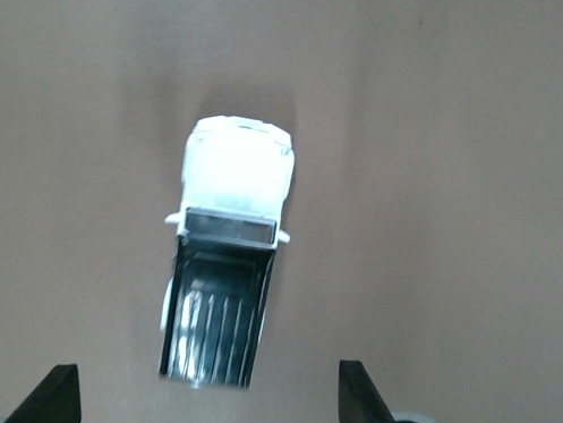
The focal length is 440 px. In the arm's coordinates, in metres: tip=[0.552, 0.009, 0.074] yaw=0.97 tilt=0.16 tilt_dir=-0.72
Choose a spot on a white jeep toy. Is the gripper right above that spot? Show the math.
White jeep toy: at (223, 270)
Going straight down, the gripper lands at: (217, 329)
Error right in the picture ≈ 0.004 m
Error up in the picture ≈ 0.027 m
Picture right, in the arm's axes = (cos(yaw), sin(yaw)) = (cos(0.97), sin(0.97)) = (0.565, 0.825)
Picture up, in the arm's axes = (-sin(yaw), cos(yaw)) = (-0.825, 0.565)
Move = error right × picture right + error up × picture up = 0.004 × (0.565, 0.825) + 0.027 × (-0.825, 0.565) = (-0.020, 0.019) m
New position = tip + move = (0.552, 0.009) + (-0.020, 0.019) = (0.532, 0.028) m
Length of the move = √((-0.020)² + 0.019²) = 0.028 m
Lined up (within 0.02 m)? 0.028 ≥ 0.02, so no
